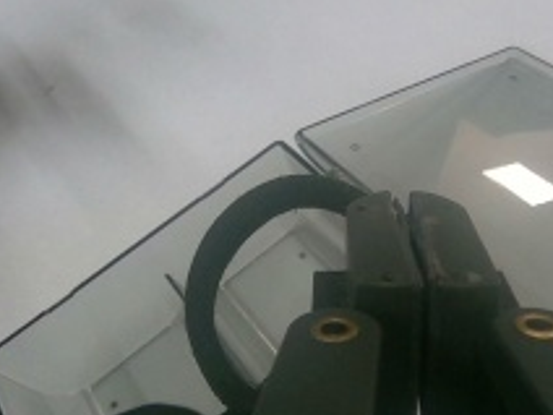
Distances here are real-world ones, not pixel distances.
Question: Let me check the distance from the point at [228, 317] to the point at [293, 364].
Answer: around 15.5 cm

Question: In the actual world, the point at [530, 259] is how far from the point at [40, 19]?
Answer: around 34.9 cm

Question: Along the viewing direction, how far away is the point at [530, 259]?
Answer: around 19.5 cm

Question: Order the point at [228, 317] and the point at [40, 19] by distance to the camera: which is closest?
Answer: the point at [228, 317]

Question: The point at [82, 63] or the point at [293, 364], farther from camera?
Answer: the point at [82, 63]

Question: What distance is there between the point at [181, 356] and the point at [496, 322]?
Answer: around 16.3 cm

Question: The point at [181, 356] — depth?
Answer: around 21.5 cm

